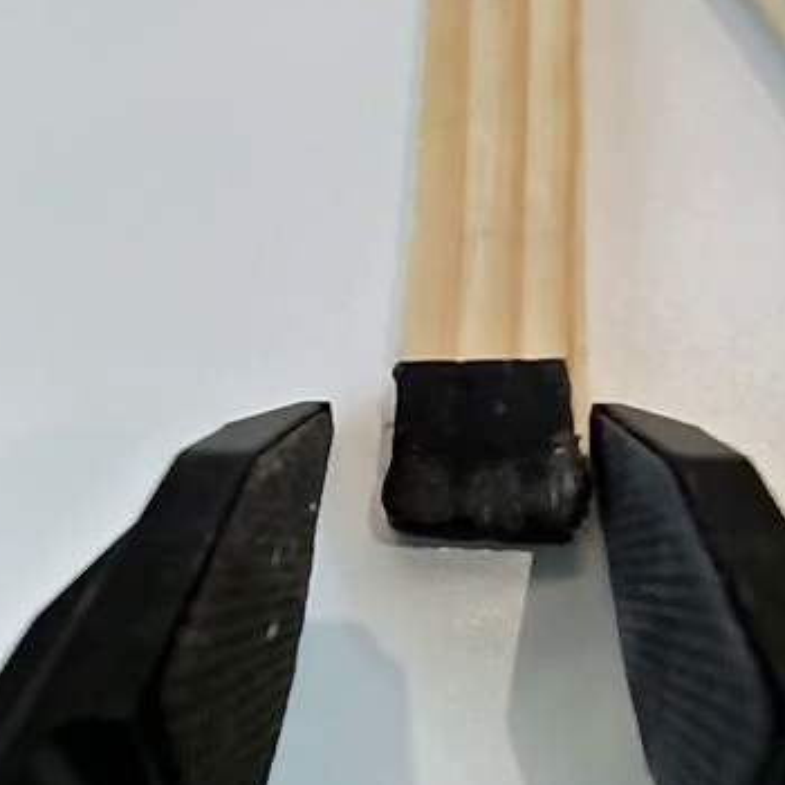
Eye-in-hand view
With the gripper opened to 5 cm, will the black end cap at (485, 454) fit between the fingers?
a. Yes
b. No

a

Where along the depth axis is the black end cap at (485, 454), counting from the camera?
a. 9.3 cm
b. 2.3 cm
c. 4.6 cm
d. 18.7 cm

a

